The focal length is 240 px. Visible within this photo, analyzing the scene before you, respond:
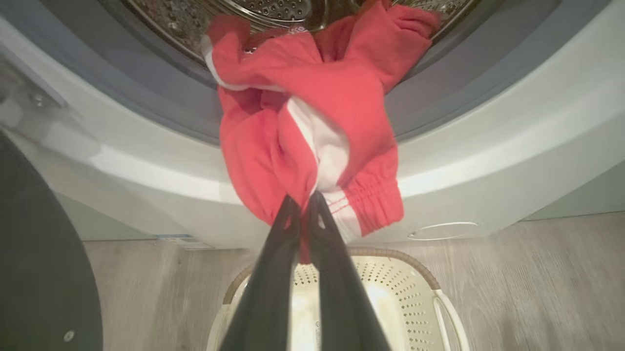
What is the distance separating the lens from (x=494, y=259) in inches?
18.79

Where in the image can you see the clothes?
(312, 122)

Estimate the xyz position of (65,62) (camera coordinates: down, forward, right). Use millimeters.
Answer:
(-69, 125, -138)

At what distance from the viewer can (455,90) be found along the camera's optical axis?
0.170 m

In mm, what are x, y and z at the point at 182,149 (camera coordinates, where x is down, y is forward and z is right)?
(-30, 198, -108)

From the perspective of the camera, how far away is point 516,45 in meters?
0.149

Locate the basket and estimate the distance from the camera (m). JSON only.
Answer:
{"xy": [406, 302], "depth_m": 0.395}

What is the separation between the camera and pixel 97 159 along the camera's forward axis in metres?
0.186

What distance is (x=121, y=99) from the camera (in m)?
0.152

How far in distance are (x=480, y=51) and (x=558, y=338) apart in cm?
55.7

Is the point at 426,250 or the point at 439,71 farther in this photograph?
the point at 426,250

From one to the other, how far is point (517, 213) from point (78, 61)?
0.504 meters

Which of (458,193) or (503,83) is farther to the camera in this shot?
(458,193)

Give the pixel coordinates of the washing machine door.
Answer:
(39, 273)

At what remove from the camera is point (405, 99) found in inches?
7.43

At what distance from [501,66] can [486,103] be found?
2.7 centimetres

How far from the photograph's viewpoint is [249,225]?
319mm

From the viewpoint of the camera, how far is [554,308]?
42.9cm

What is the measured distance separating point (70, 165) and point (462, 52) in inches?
12.42
